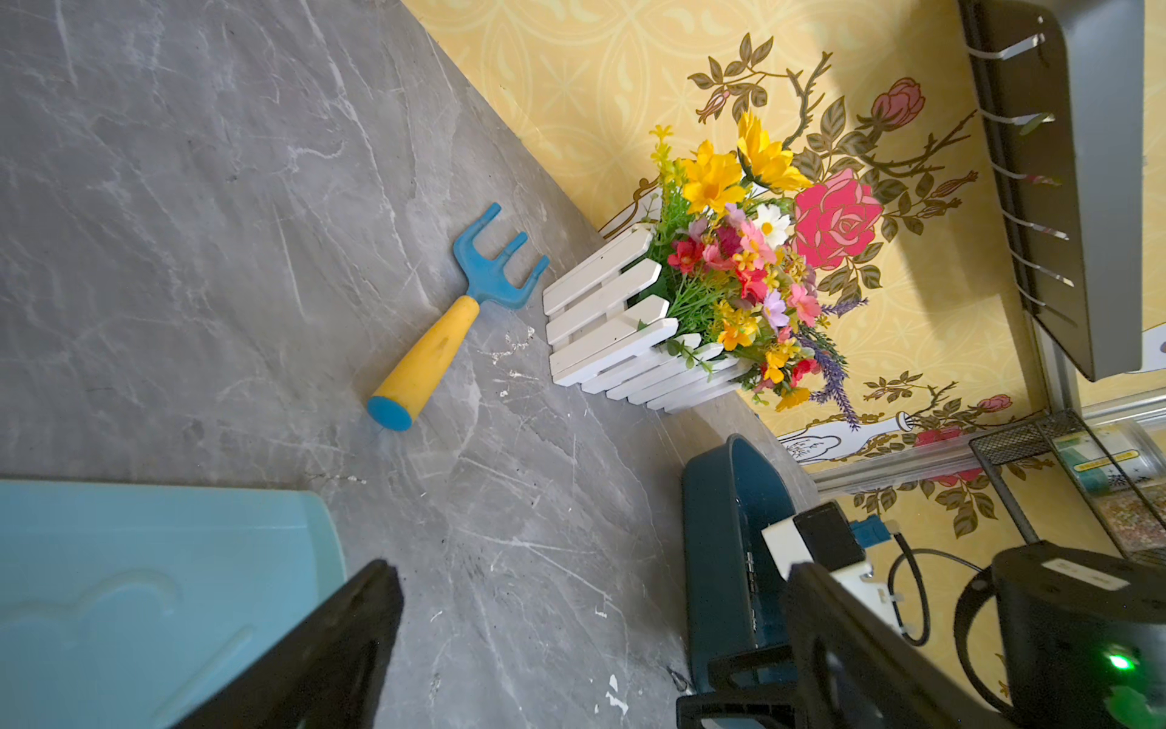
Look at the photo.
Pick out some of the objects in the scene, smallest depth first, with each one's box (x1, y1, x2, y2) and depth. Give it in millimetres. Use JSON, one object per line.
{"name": "toy garden fork", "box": [367, 203, 550, 431], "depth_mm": 214}
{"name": "colorful artificial flower", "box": [680, 140, 746, 217], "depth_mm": 229}
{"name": "colorful artificial flower", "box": [737, 269, 768, 306], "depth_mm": 253}
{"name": "colorful artificial flower", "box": [738, 112, 813, 192], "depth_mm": 276}
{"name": "colorful artificial flower", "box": [667, 238, 705, 275], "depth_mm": 284}
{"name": "colorful artificial flower", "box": [762, 288, 789, 332], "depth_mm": 294}
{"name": "colorful artificial flower", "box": [716, 301, 759, 352], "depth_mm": 299}
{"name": "colorful artificial flower", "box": [755, 205, 792, 250], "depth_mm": 305}
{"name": "colorful artificial flower", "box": [788, 284, 822, 326], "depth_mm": 316}
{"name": "white picket fence planter", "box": [544, 224, 748, 412], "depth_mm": 323}
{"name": "colorful artificial flower", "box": [763, 351, 786, 387], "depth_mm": 329}
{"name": "dark blue plastic bin", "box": [682, 434, 796, 693], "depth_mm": 378}
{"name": "colorful artificial flower", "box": [795, 168, 884, 270], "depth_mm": 512}

